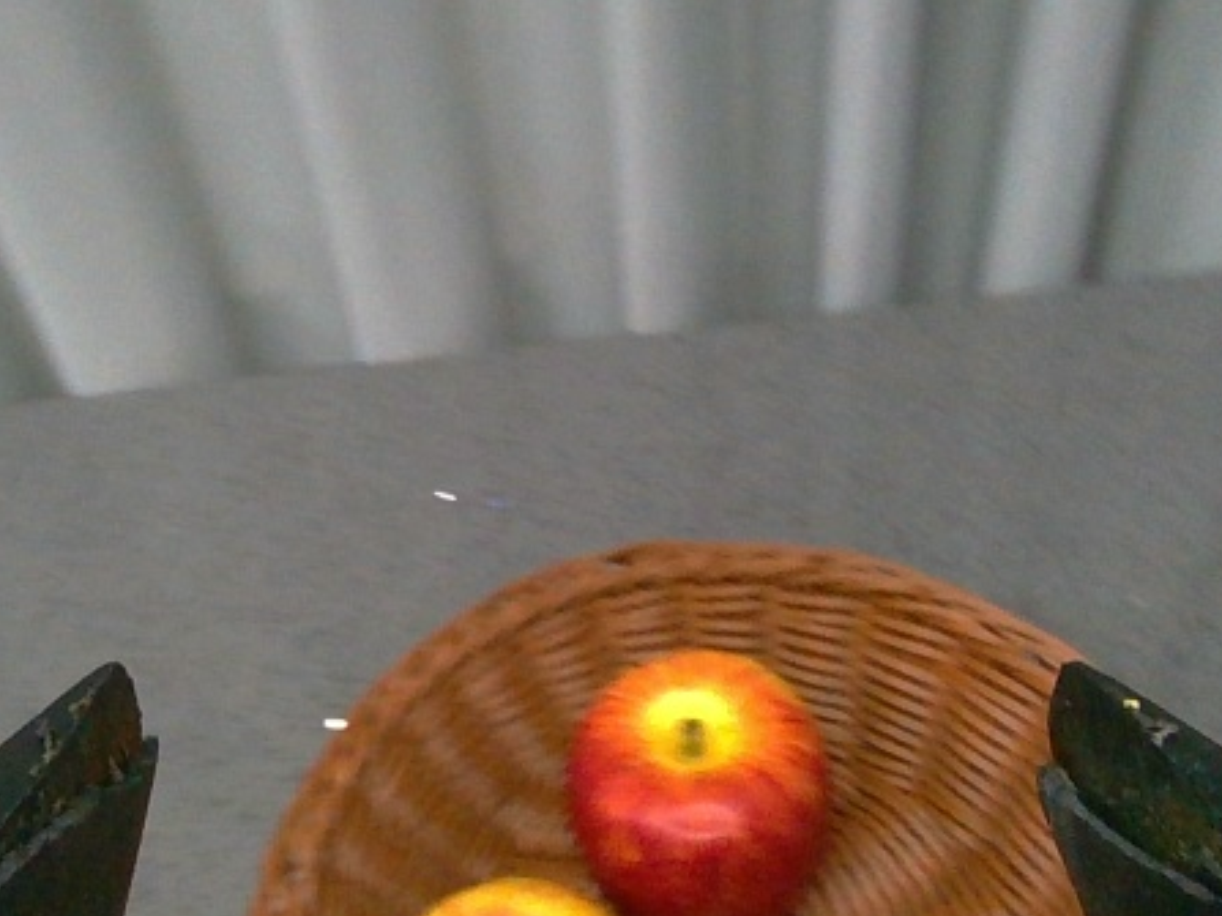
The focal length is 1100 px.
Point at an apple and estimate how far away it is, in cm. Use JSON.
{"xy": [698, 764], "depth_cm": 26.8}
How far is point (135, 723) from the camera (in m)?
0.097
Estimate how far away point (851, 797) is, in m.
0.327
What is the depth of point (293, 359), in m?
0.633
